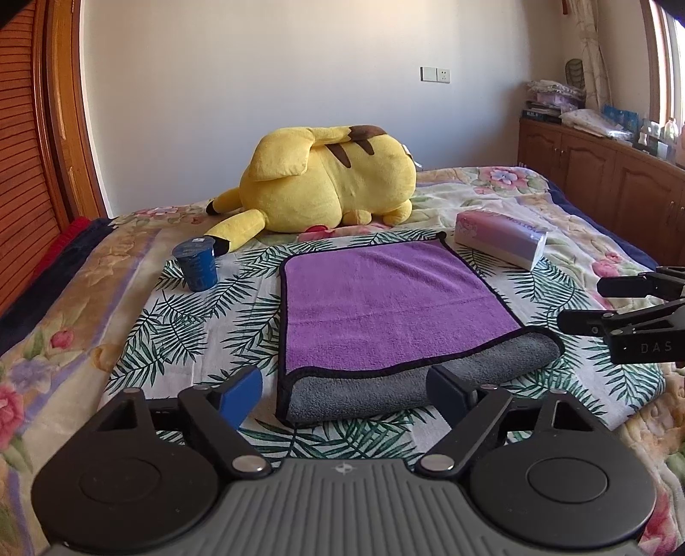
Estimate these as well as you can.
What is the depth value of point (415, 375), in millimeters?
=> approximately 284 millimeters
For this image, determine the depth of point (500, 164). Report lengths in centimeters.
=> approximately 163.6 centimeters
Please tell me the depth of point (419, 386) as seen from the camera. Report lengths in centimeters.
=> approximately 26.8 centimeters
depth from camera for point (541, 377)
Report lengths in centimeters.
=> approximately 27.5 centimeters
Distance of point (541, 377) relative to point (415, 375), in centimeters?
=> approximately 13.7 centimeters
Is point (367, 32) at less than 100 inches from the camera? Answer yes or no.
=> yes
